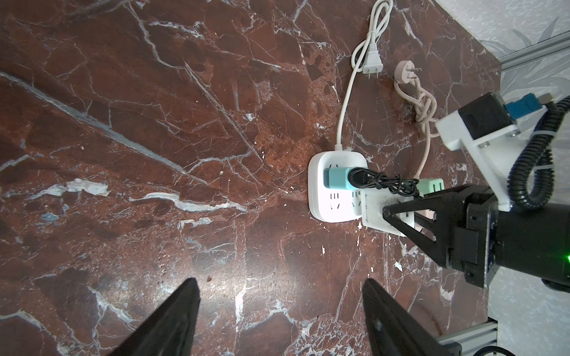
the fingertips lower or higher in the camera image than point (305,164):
lower
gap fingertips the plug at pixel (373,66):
36.3 centimeters
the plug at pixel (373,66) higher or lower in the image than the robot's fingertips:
higher
